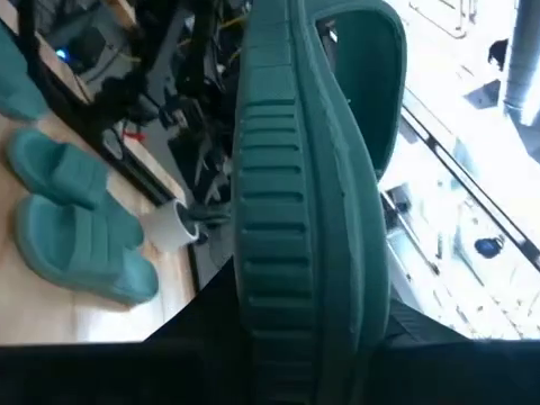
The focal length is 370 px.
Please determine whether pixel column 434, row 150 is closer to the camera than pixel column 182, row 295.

No.

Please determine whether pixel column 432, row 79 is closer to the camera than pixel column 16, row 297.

No.

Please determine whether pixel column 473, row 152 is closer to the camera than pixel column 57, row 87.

No.

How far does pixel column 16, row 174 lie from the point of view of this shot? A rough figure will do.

Roughly 462 mm.

